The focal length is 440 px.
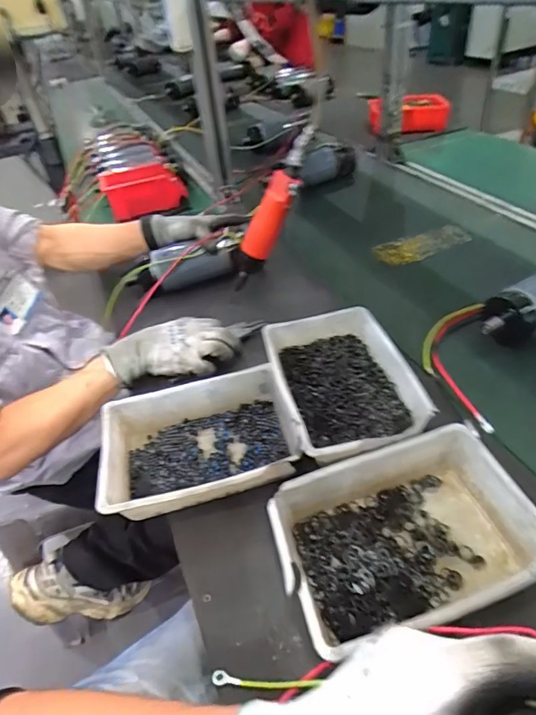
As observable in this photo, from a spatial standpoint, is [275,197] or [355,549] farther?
[275,197]

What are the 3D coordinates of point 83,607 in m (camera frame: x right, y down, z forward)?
(-0.355, 0.481, 0.850)

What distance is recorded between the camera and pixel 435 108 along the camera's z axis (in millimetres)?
1272

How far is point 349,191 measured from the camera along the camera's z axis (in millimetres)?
1082

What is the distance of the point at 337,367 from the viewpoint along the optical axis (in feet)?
1.85

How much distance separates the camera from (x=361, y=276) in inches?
30.85

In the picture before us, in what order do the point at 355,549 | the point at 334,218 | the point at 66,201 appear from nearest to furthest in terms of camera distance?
1. the point at 355,549
2. the point at 334,218
3. the point at 66,201

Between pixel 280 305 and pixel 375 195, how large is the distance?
47.5cm

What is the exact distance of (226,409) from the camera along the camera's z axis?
545 millimetres

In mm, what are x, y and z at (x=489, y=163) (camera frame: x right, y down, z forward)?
(685, -600, 1368)

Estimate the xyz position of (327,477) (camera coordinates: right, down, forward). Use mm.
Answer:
(56, 111, 411)

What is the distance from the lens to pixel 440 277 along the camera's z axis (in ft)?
2.50

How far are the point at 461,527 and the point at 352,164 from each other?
0.96m

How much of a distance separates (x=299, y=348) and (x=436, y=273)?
13.14 inches

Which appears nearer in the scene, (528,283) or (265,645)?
(265,645)

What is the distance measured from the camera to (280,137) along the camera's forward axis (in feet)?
4.19

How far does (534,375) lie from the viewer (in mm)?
577

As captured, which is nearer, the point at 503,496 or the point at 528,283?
the point at 503,496

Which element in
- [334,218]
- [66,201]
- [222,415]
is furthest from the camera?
[66,201]

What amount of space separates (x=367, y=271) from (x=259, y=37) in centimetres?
198.1

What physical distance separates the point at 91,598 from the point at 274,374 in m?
0.65

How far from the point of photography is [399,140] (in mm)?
1225

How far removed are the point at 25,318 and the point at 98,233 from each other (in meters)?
0.20
